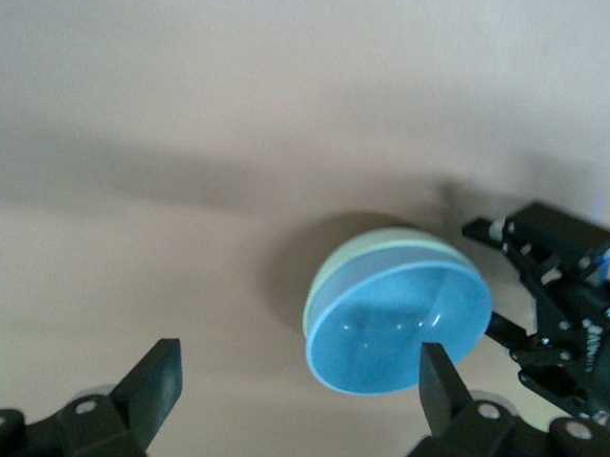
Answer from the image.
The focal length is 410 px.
claw alignment to the green bowl near (325, 268)	1.0 centimeters right, then 1.3 centimeters up
the blue bowl near (398, 330) lateral offset from the jaws	6.8 centimeters right
the blue bowl near (398, 330) along-axis offset from fingertips	16.2 centimeters
